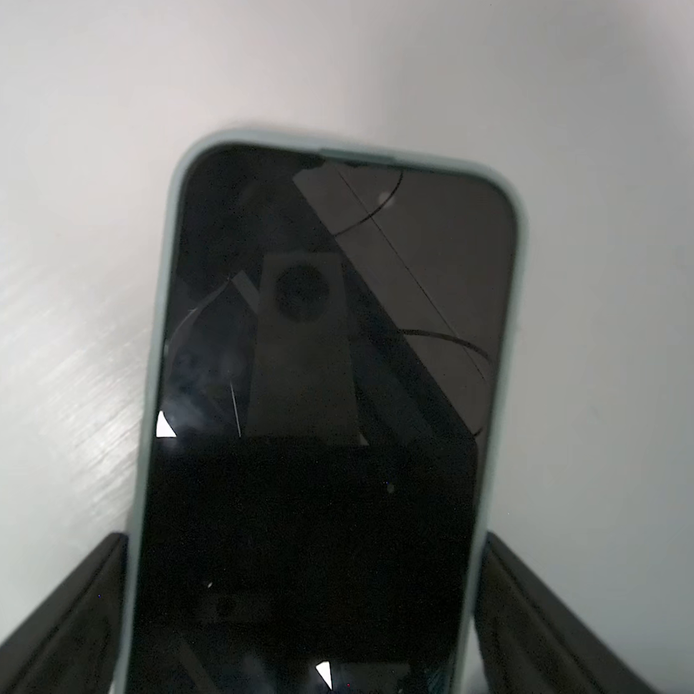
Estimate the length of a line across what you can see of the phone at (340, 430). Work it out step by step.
Actual span ≈ 7.8 cm
Edge pixels: (145, 407), (493, 449)
Span in the image = √((493 − 145)² + (449 − 407)²) = 351 px
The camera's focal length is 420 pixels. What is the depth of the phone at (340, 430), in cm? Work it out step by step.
Depth = focal length × actual span / span in the image = 420 × 7.8 / 351 = 9.3 cm
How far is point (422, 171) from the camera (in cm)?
9.3
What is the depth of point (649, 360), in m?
0.101
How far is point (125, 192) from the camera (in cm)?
9.4
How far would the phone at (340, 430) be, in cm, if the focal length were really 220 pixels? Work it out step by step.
Depth = focal length × actual span / span in the image = 220 × 7.8 / 351 = 4.9 cm
